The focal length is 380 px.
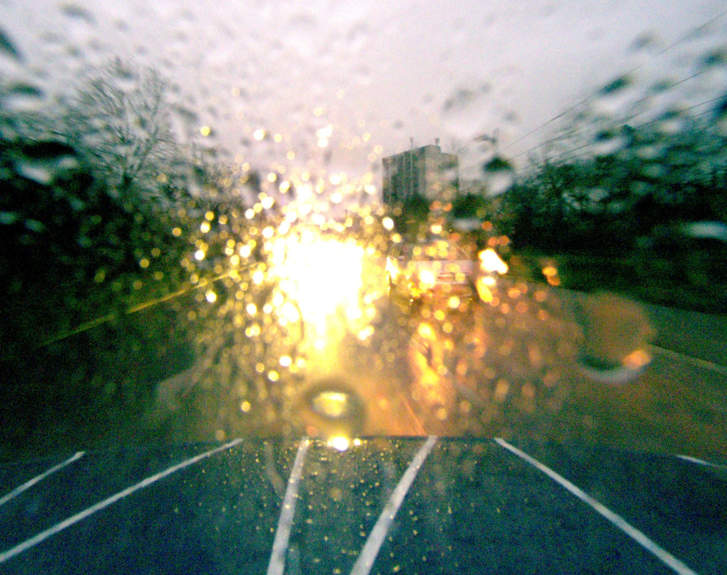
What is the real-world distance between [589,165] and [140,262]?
1745 cm

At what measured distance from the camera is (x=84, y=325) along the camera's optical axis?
7085 millimetres

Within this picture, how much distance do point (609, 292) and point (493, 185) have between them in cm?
3463

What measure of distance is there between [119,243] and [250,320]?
15.6 meters

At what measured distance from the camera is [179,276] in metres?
17.5

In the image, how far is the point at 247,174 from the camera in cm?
3091

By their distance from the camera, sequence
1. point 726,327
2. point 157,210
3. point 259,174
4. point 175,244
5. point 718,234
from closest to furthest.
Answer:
1. point 726,327
2. point 175,244
3. point 157,210
4. point 259,174
5. point 718,234

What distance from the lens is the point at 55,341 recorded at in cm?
595

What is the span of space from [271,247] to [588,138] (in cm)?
5074

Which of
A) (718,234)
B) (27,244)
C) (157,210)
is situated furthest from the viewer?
(718,234)

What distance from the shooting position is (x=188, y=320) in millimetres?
8216

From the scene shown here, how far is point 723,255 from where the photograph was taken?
3300 centimetres

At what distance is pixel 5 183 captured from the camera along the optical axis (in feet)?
37.8

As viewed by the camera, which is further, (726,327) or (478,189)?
(478,189)

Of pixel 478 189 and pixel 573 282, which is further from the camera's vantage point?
pixel 478 189

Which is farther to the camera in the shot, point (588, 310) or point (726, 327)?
point (588, 310)

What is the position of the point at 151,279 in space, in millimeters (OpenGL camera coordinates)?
(-9525, 297, -15681)

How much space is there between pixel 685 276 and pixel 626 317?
9.53 m

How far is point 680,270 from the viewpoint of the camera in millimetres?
18924

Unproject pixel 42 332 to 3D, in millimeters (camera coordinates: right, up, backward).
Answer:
(-6085, -890, -6428)

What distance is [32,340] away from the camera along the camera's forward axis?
5952mm

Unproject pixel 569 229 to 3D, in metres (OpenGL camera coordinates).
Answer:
(27.75, 8.29, -56.16)

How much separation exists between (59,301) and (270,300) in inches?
228
